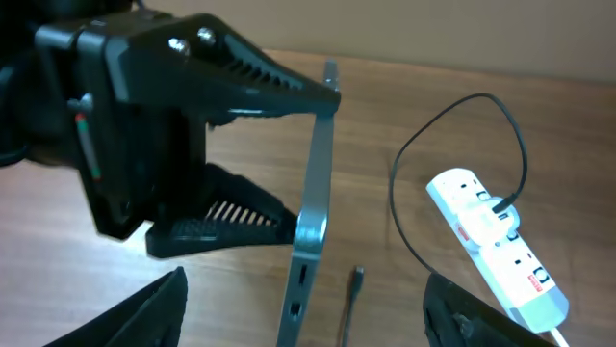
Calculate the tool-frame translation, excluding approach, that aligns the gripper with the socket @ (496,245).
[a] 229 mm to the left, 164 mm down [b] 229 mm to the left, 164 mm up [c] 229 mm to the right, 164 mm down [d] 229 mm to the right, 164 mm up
c
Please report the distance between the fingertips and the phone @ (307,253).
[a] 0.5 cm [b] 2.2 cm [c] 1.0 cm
b
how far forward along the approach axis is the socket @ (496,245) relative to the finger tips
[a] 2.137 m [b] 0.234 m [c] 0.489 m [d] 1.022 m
b
